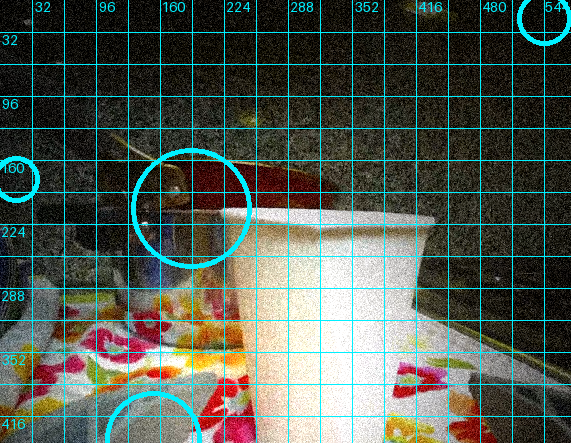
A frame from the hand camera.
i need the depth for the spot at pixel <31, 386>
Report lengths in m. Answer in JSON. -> {"value_m": 0.211}
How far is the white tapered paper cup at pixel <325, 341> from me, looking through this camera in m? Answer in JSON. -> {"value_m": 0.134}
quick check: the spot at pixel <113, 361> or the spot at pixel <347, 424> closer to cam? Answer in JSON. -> {"value": "spot at pixel <347, 424>"}
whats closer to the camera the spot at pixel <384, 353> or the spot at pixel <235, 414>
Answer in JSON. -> {"value": "spot at pixel <384, 353>"}
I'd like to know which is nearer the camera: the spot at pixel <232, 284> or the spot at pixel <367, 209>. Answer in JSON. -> {"value": "spot at pixel <232, 284>"}
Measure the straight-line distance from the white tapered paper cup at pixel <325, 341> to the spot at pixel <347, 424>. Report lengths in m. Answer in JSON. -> {"value_m": 0.038}
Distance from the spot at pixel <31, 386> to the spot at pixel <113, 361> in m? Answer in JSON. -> {"value_m": 0.057}
